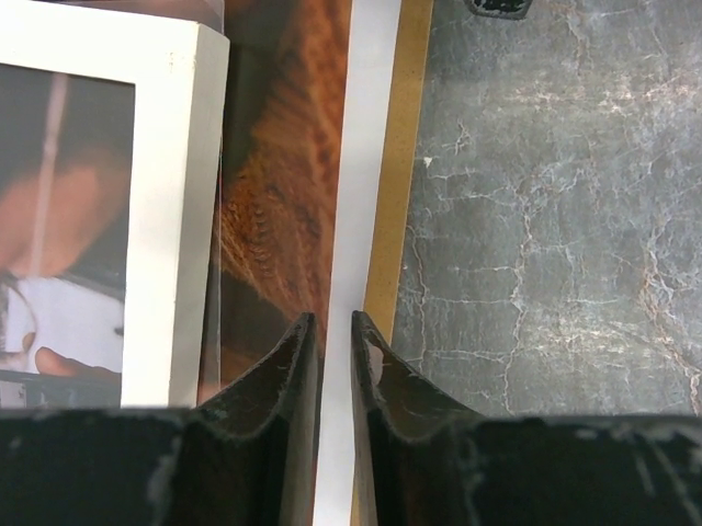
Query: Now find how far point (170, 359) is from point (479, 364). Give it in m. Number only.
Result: 0.113
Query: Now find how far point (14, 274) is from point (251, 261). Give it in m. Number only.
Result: 0.109
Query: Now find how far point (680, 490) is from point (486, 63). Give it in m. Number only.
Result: 0.141
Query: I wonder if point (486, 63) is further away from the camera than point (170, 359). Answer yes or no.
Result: No.
